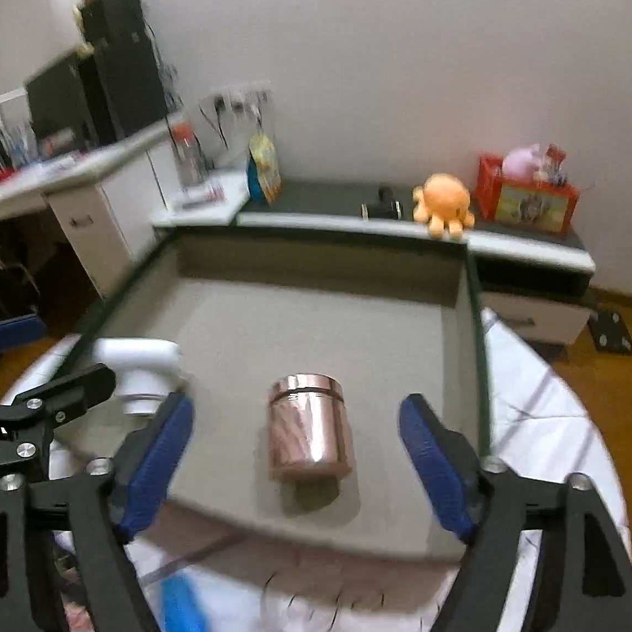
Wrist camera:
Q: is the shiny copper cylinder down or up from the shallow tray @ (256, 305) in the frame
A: down
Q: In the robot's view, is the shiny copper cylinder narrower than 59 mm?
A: yes
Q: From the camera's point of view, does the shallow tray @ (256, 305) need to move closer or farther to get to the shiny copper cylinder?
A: closer
